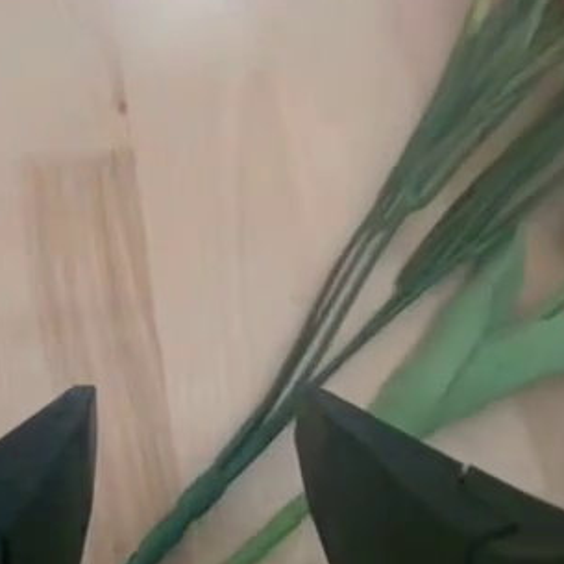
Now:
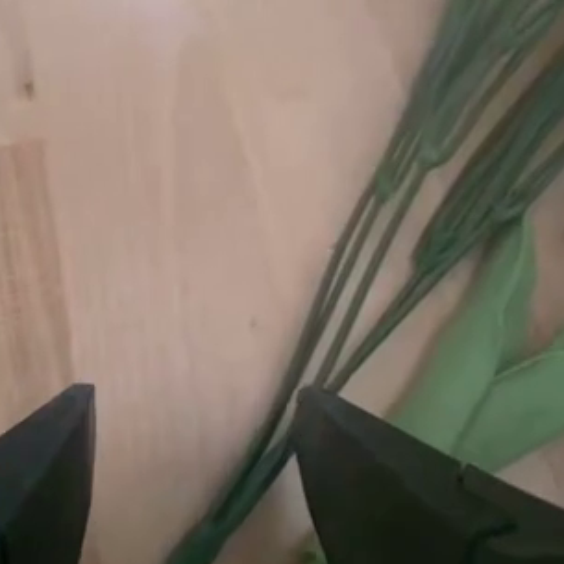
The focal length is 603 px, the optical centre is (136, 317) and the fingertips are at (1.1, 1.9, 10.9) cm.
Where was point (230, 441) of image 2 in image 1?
[245, 410]
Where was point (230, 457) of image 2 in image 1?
[241, 419]
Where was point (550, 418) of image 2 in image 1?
[523, 371]
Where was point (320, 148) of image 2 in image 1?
[351, 163]
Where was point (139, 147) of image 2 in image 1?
[209, 156]
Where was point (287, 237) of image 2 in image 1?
[322, 231]
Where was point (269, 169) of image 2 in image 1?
[311, 177]
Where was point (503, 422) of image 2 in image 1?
[485, 377]
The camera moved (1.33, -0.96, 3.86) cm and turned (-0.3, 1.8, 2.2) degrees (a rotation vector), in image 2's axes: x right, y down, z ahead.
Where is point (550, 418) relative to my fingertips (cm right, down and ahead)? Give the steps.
Same point in image 1: (523, 371)
Lens distortion: small
Corrected for the turn = (523, 371) rotated by (0.3, -1.8, -2.2) degrees = (498, 353)
Disparity in y = 353 − 418 = -65 px
Pixels from centre = 353 − 317 = 36 px
Depth = (focal length × move down − pixels from centre × move ahead) / disparity = (603 × (-0.96) − 36 × 3.86) / (-65) = (-578.88 − 138.96) / (-65) = -717.84 / (-65) = 11.0 cm
Right of the camera = (x − centre x) × depth / focal length = (550 − 136) × 11.0 / 603 = 7.6 cm
Down from the camera = (y − centre y) × depth / focal length = (418 − 317) × 11.0 / 603 = 1.8 cm
Offset = (right, down, depth) − fingertips = (7.6, 1.8, 11.0) − (1.1, 1.9, 10.9) = (6.5, -0.1, 0.1) cm
Between the fingers? no
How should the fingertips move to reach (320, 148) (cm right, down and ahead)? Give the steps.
Same point in image 1: (351, 163)
Lens distortion: small
Corrected for the turn = (351, 163) rotated by (0.3, -1.8, -2.2) degrees = (324, 154)
Disparity in y = 154 − 148 = 6 px, too small to triangulate
Depth ≈ 14.4 cm
Right of the camera = (x − centre x) × depth / focal length = (320 − 136) × 14.4 / 603 = 4.4 cm
Down from the camera = (y − centre y) × depth / focal length = (148 − 317) × 14.4 / 603 = -4.0 cm
Offset = (right, down, depth) − fingertips = (4.4, -4.0, 14.4) − (1.1, 1.9, 10.9) = (3.3, -5.9, 3.5) cm
Between the fingers? no
